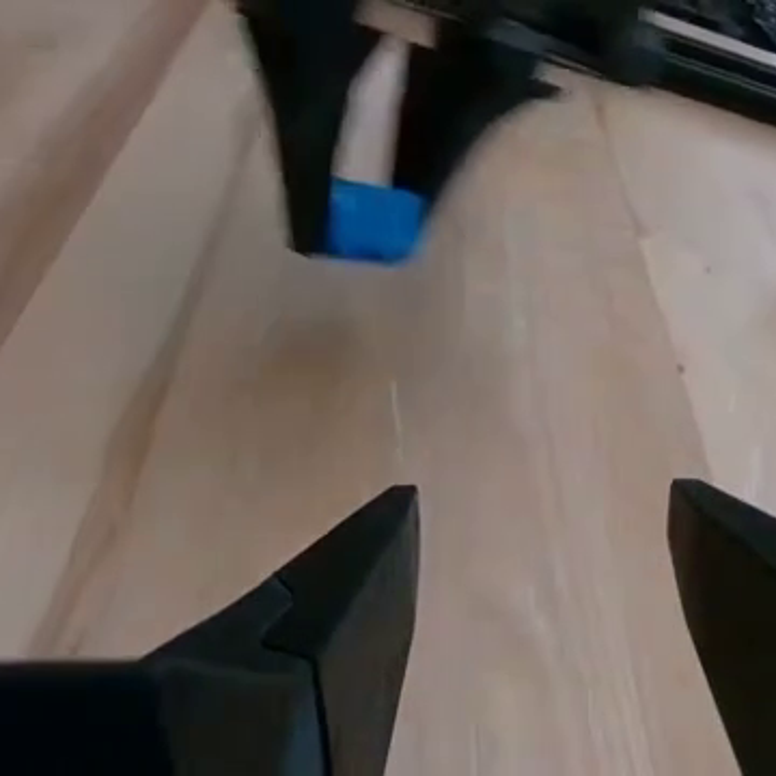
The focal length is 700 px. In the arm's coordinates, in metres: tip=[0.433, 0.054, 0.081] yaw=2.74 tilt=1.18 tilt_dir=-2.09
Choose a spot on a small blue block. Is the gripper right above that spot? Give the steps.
Small blue block: at (376, 212)
Where the gripper would land: (418, 717)
Gap right in the picture ≈ -0.032 m
Gap up in the picture ≈ 0.130 m
Picture right, in the arm's axes = (cos(yaw), sin(yaw)) = (cos(2.74), sin(2.74)) = (-0.920, 0.391)
Picture up, in the arm's axes = (-sin(yaw), cos(yaw)) = (-0.391, -0.920)
Move = gap right * picture right + gap up * picture up = -0.032 * (-0.920, 0.391) + 0.130 * (-0.391, -0.920) = (-0.021, -0.132) m
Goal = tip + move = (0.433, 0.054) + (-0.021, -0.132) = (0.412, -0.078) m
Distance to move = sqrt((-0.021)^2 + (-0.132)^2) = 0.134 m
Lined up (within 0.02 m)? 0.134 >= 0.02, so no
